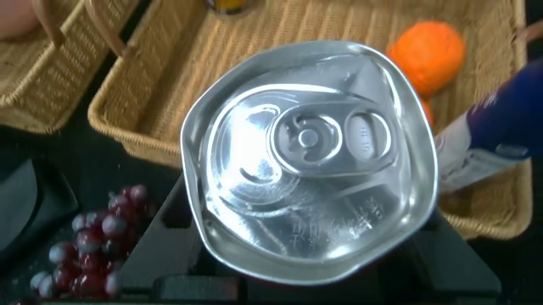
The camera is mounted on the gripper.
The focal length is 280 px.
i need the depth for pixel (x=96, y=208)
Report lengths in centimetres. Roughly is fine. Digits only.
30
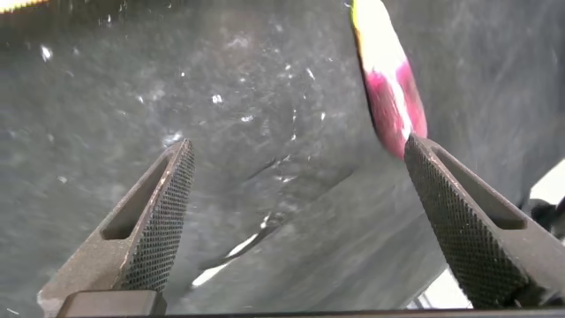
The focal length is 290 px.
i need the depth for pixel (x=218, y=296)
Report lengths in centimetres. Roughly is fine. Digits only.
26
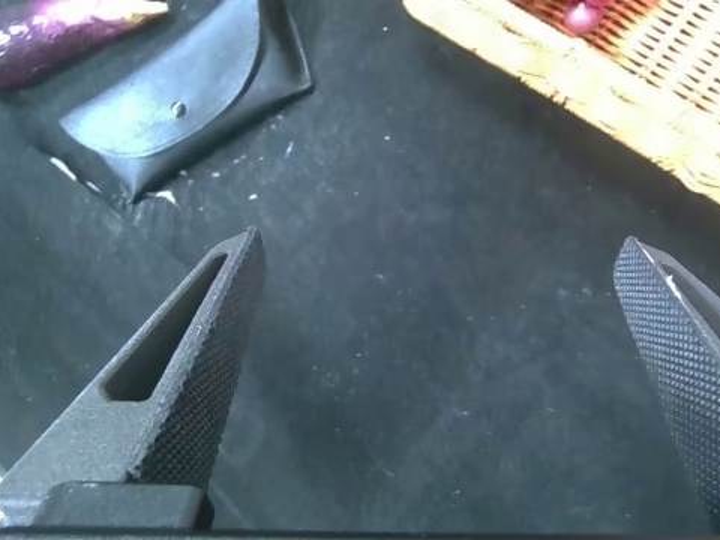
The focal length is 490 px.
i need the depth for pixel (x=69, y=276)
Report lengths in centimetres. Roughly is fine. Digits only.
39
